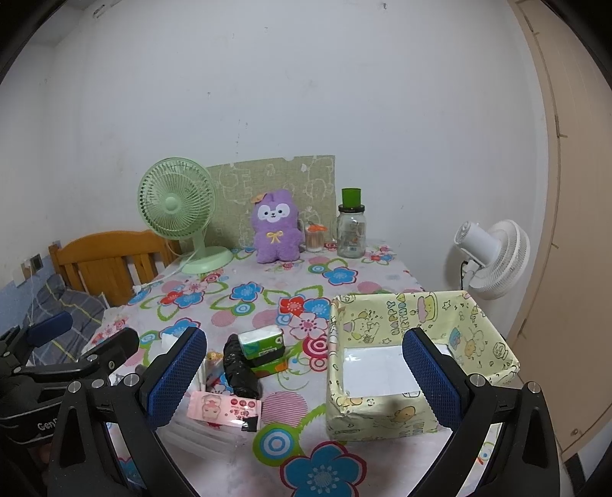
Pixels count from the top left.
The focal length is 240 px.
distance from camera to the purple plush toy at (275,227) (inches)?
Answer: 25.1 inches
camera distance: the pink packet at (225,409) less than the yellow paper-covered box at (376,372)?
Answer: yes
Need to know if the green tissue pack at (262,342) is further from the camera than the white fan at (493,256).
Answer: no
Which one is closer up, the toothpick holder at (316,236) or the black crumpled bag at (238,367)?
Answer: the black crumpled bag
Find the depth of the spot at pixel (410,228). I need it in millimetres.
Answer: 758 millimetres
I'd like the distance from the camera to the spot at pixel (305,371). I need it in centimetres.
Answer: 30.3 centimetres
